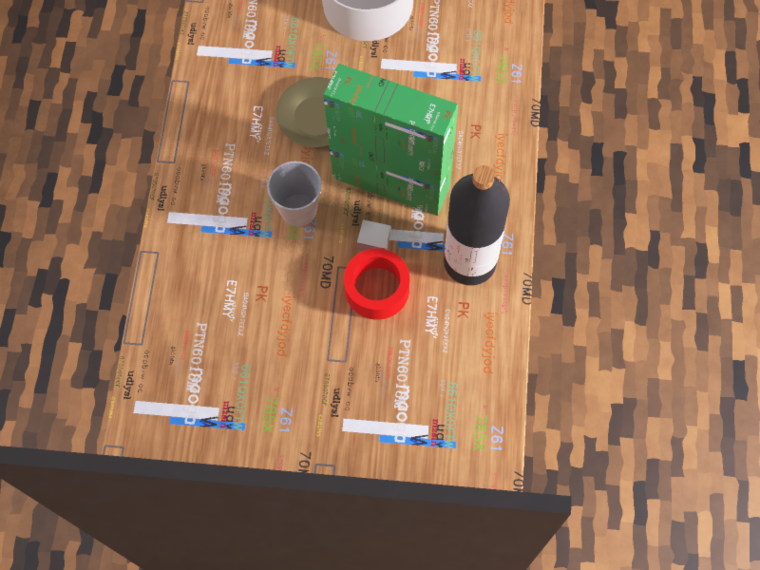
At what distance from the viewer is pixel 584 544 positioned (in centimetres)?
248.0

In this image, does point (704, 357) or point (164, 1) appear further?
point (164, 1)

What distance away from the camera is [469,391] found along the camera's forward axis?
1.786 meters

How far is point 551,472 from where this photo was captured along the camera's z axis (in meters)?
2.540

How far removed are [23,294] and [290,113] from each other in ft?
3.534

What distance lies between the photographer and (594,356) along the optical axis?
2.639m

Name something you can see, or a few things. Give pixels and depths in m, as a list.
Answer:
- box (389, 138): 1.715 m
- bottle (475, 226): 1.638 m

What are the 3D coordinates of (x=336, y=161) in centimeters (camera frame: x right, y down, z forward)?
(-7.2, -20.4, 186.3)

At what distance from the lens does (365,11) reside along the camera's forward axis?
194.3 cm

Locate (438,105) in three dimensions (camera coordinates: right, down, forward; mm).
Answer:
(86, -264, 1663)

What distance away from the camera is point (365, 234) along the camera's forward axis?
6.084ft

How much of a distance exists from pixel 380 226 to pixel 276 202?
17.7cm

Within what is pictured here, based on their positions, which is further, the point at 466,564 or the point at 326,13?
the point at 326,13

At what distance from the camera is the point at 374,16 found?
6.427 feet

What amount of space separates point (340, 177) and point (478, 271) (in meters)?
0.298

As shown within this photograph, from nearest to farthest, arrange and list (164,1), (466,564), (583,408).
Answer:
(466,564) < (583,408) < (164,1)

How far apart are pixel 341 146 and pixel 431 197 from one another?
170mm

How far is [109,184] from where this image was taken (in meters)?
2.822
